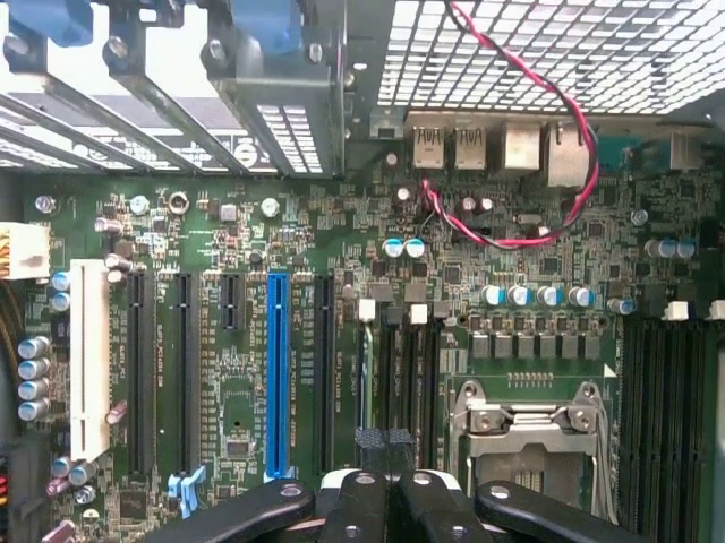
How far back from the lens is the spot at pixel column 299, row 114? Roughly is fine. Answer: I'd say 115 mm.
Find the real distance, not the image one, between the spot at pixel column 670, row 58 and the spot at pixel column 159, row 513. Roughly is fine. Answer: Close to 263 mm.
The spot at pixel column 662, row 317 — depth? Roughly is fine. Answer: Estimated at 196 mm.
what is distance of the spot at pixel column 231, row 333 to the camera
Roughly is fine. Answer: Around 205 mm.
